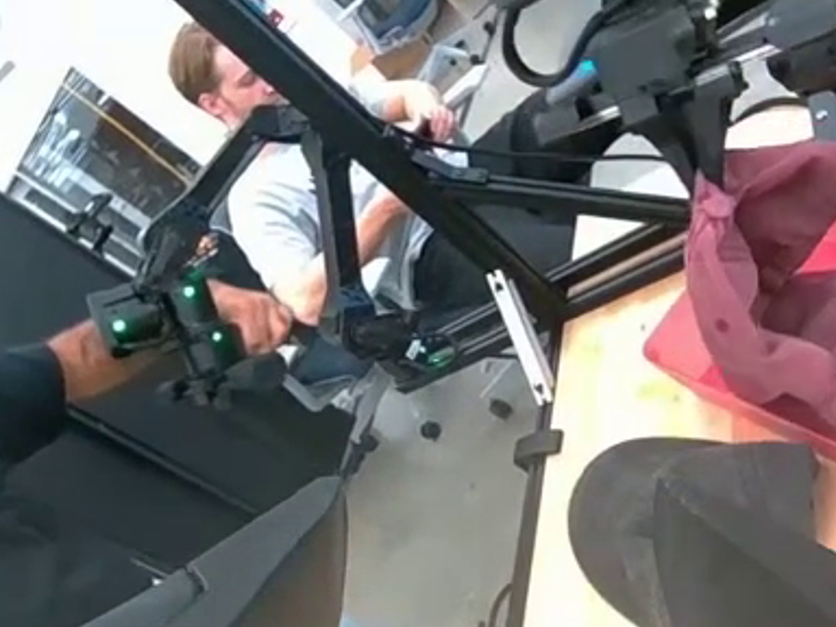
What is the separation between the fingertips and the hat at <804, 332>?
=> Approximately 395 millimetres
